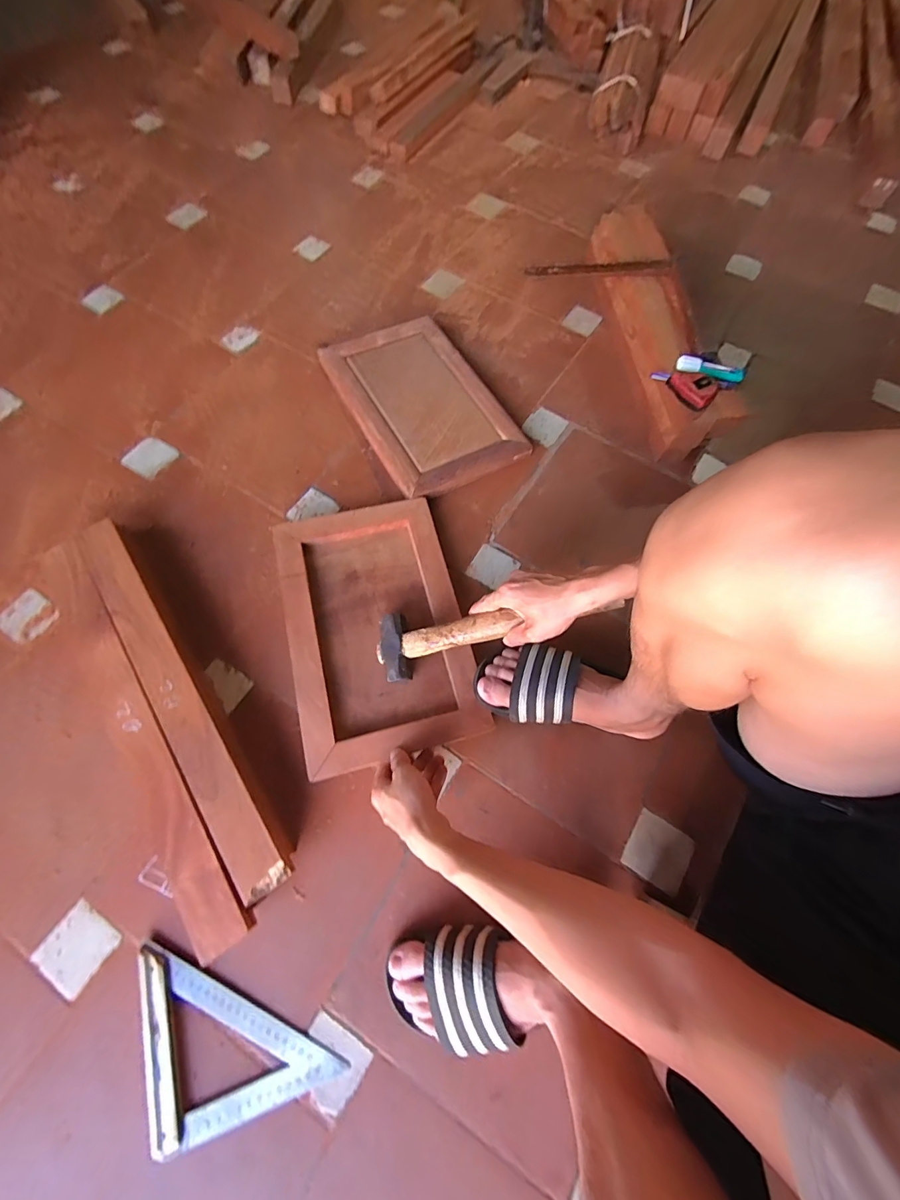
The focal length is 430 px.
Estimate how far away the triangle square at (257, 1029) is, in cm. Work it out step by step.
Opposite edges: (158, 942), (160, 1162)
True size across the line of sight ≈ 22.7 cm
Size in pixels = √((160 − 158)² + (1162 − 942)²) = 220 px
Distance = focal length × true size ÷ size in pixels = 430 × 22.7 ÷ 220 = 44.4 cm
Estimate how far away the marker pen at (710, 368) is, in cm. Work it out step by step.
Opposite edges: (676, 360), (744, 379)
True size across the line of sight ≈ 11.7 cm
Size in pixels = √((744 − 676)² + (379 − 360)²) = 71 px
Distance = focal length × true size ÷ size in pixels = 430 × 11.7 ÷ 71 = 70.9 cm
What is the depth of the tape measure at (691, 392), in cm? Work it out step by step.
Opposite edges: (672, 373), (710, 405)
True size across the line of sight ≈ 8.0 cm
Size in pixels = √((710 − 672)² + (405 − 373)²) = 50 px
Distance = focal length × true size ÷ size in pixels = 430 × 8.0 ÷ 50 = 68.8 cm
